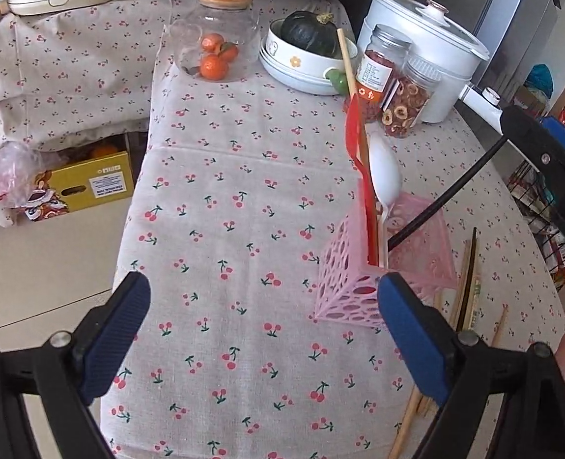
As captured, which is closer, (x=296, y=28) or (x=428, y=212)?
(x=428, y=212)

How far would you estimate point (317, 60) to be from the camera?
372 mm

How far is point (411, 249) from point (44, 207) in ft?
2.176

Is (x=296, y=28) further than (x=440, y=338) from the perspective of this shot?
Yes

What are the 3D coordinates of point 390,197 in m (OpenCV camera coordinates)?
(0.073, -0.020, 0.195)

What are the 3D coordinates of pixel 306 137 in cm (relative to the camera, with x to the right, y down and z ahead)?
(3.2, -11.7, 37.7)

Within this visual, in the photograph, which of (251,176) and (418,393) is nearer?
(418,393)

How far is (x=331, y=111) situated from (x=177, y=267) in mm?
321

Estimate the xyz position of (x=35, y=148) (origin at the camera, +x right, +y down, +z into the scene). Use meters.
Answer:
(-0.427, -0.128, 0.379)

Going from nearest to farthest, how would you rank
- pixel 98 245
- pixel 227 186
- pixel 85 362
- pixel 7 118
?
pixel 85 362
pixel 227 186
pixel 7 118
pixel 98 245

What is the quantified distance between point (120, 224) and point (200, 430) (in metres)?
0.516

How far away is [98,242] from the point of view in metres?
0.544

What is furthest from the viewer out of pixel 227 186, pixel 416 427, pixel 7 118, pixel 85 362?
pixel 7 118

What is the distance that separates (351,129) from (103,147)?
0.547 metres

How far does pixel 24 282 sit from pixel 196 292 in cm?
49.7

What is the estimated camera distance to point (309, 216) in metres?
0.309

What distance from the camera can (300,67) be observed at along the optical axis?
38.6 cm

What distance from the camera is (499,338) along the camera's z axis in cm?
27.3

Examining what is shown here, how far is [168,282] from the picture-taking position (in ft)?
0.772

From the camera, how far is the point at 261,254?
273mm

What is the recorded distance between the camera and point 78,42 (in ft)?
1.137

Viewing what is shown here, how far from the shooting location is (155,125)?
0.355 meters

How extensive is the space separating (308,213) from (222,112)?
0.579 feet
